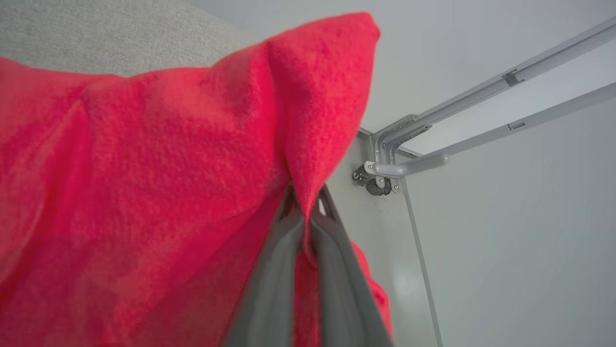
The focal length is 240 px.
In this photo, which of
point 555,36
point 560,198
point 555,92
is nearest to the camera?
point 555,36

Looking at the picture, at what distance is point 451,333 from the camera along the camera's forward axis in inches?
27.91

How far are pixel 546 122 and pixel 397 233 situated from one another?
58.6 cm

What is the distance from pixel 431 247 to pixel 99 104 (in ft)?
3.214

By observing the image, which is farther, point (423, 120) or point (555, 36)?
point (423, 120)

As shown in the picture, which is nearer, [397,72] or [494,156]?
[397,72]

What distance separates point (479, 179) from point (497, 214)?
13.5 cm

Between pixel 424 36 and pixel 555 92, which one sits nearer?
pixel 424 36

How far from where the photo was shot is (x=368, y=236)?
82.4 centimetres

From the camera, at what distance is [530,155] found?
0.713 m

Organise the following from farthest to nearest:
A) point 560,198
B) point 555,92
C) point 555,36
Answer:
point 555,92 > point 560,198 > point 555,36

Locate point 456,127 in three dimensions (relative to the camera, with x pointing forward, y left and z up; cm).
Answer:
(85.7, -53.7, 16.7)

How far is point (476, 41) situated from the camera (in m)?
0.555

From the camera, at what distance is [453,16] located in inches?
19.61

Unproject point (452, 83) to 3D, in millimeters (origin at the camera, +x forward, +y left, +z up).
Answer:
(684, -419, 263)

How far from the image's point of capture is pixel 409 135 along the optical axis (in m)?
0.885

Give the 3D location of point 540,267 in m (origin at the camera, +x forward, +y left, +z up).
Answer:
(0.621, -0.630, -0.254)

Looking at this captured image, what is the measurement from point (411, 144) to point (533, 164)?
38.8 cm

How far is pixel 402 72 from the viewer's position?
64.1cm

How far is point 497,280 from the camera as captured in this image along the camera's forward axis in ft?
2.307

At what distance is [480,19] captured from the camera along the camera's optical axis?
1.656 ft

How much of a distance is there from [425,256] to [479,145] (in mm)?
439

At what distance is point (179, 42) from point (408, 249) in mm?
934
